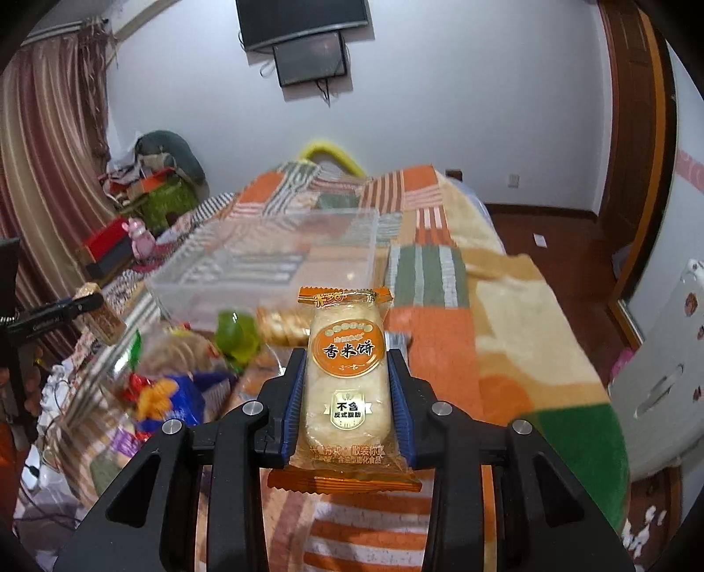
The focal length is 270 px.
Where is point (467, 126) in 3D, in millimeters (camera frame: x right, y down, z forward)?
(749, -1002, 1299)

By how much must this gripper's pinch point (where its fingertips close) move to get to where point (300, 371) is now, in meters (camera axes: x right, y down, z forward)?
(-0.018, -0.006, -0.027)

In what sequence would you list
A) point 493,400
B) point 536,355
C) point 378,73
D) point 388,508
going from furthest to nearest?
1. point 378,73
2. point 536,355
3. point 493,400
4. point 388,508

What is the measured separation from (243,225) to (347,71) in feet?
4.63

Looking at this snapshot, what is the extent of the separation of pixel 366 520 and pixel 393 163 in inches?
67.85

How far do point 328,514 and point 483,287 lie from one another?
27.6 centimetres

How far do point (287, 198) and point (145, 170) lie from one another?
1460 mm

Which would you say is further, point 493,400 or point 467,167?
point 467,167

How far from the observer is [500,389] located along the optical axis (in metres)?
0.18

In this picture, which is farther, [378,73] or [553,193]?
[553,193]

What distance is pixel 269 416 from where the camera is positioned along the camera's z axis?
0.08 metres

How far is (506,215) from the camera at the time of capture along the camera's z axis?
159.6cm

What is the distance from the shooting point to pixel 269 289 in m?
0.23

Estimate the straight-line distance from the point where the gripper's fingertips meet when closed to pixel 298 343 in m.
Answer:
0.10

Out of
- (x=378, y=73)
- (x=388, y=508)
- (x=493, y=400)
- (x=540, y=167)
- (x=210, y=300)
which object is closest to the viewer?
(x=388, y=508)

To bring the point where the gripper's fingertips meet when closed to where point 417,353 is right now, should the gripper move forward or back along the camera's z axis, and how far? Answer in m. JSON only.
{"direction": "forward", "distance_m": 0.107}

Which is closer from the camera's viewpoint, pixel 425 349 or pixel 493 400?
pixel 493 400

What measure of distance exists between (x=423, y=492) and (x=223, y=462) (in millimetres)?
132

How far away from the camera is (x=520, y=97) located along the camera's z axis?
1.07 metres

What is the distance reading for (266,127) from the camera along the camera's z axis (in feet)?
4.70

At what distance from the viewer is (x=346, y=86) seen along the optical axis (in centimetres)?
123.5

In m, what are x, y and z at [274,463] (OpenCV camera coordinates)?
(-0.020, 0.049, 0.065)

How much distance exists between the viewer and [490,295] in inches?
10.91

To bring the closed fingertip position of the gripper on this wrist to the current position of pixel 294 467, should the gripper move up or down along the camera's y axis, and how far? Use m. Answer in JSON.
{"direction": "down", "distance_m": 0.027}

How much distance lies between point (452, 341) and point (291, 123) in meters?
1.65

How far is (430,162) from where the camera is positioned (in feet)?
4.91

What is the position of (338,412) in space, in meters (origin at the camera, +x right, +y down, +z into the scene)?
(-0.002, 0.043, 0.090)
